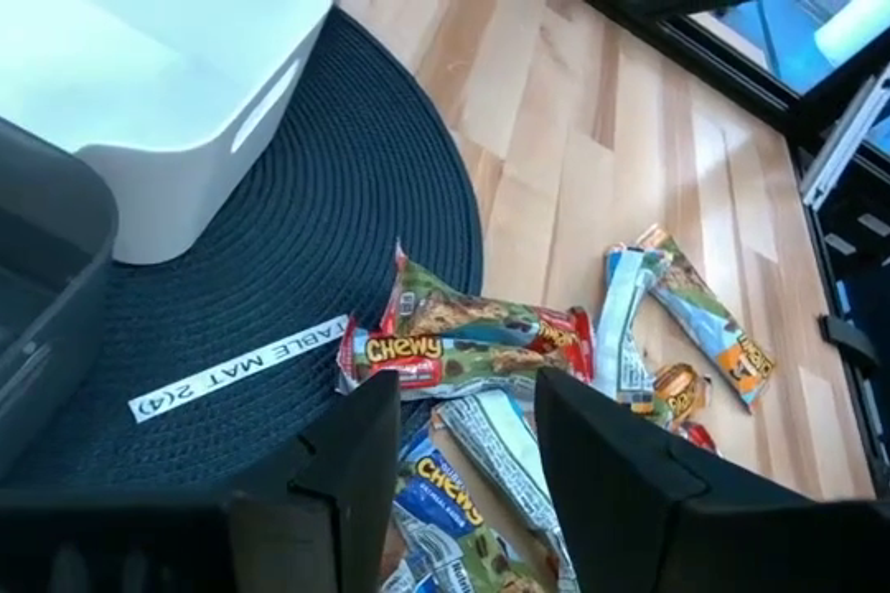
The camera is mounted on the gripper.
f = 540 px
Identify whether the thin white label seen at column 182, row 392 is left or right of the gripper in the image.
Left.

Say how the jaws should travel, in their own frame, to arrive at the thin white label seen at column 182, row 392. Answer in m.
0.103 m left; 0.048 m down; 0.084 m forward.

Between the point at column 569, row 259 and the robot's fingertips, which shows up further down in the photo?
The robot's fingertips.

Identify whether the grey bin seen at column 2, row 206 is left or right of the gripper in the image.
Left.

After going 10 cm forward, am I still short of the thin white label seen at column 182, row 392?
No.

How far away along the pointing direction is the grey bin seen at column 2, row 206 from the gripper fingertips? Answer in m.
0.088 m.

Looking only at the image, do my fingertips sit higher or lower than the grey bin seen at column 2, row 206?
Lower.

